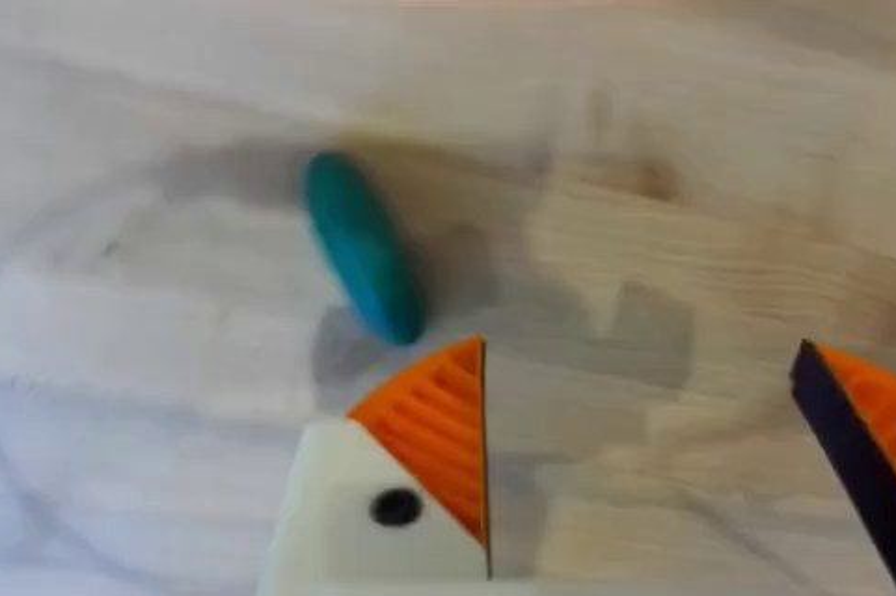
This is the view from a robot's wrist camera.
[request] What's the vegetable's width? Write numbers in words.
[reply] three centimetres
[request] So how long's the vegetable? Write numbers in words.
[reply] nine centimetres
